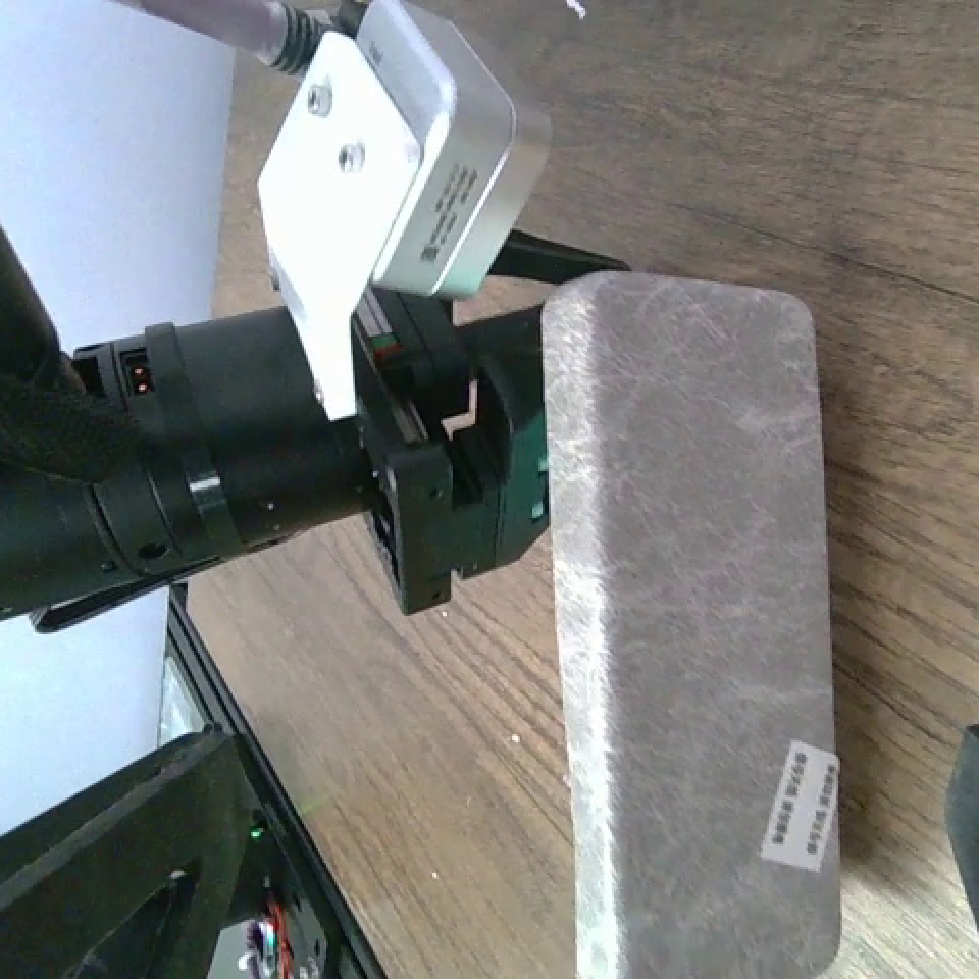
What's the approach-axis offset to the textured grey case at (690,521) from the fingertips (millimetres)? About 70 millimetres.
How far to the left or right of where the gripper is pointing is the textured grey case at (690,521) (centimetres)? Right: 1.9 centimetres.
